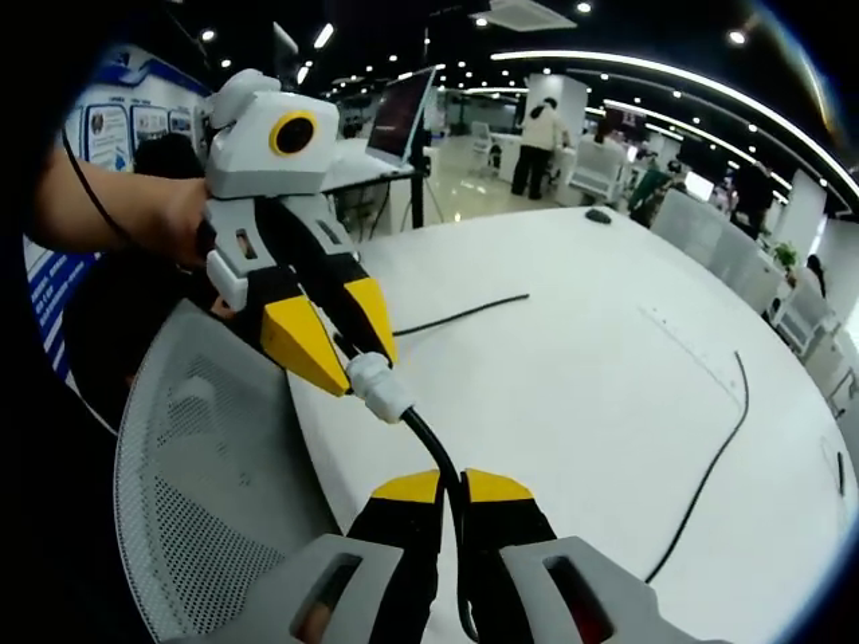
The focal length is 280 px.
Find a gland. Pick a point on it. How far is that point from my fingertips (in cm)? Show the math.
Where the fingertips would meet: pixel (450, 463), depth ≈ 12.5 cm
Gland: pixel (377, 384), depth ≈ 11.1 cm
Forward = object depth - fingertip depth = 11.1 - 12.5 = -1.4 cm
Right of the fingertips ≈ -3.0 cm
Down from the fingertips ≈ -4.1 cm
Straight-line distance = √(forward² + right² + down²) = √((-1.4)² + (-3.0)² + (-4.1)²) = 5.3 cm
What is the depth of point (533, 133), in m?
2.749
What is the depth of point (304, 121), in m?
0.106
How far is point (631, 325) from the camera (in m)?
0.414
